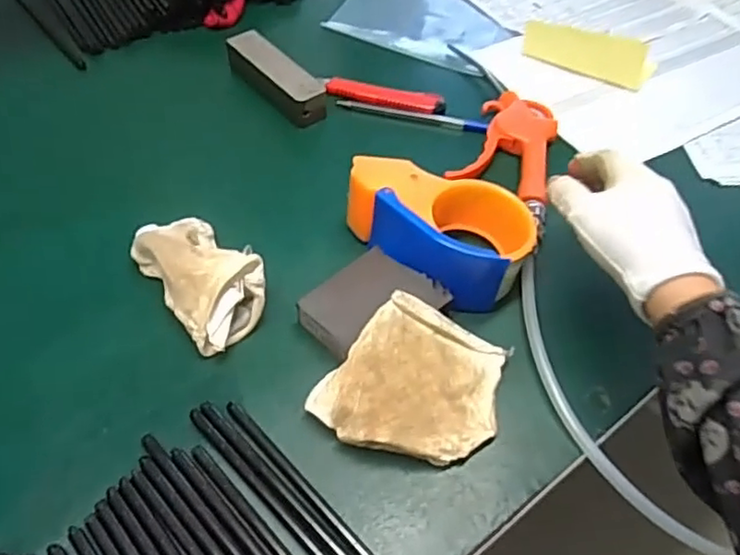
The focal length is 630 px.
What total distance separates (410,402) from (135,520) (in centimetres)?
16.8

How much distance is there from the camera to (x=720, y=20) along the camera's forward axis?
0.718 m

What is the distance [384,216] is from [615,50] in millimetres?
331

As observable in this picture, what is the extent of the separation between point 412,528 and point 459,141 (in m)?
0.347

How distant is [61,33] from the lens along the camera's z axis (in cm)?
64.8

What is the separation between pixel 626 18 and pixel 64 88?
604mm

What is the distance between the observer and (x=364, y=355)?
0.391 metres

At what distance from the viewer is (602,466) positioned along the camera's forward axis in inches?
15.12

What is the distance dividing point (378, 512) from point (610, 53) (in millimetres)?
487

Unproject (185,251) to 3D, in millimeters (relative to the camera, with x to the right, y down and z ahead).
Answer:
(-125, -18, 432)

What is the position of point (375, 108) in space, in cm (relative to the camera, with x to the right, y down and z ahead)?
(0.6, -15.9, 59.6)

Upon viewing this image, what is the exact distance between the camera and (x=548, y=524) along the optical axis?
40.74 inches

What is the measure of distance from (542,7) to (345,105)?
0.294 m

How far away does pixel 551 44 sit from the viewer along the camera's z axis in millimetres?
633

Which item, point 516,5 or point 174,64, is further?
point 516,5

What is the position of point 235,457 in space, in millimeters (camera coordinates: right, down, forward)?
(-80, 107, 377)

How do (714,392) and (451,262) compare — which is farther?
(451,262)

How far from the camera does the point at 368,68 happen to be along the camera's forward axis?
661 mm

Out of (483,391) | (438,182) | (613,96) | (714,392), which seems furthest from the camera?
(613,96)

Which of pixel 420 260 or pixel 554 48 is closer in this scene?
pixel 420 260

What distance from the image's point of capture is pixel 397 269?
1.458 ft

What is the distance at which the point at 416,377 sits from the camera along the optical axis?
392 mm

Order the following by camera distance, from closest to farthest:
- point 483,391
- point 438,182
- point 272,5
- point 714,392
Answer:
point 714,392, point 483,391, point 438,182, point 272,5
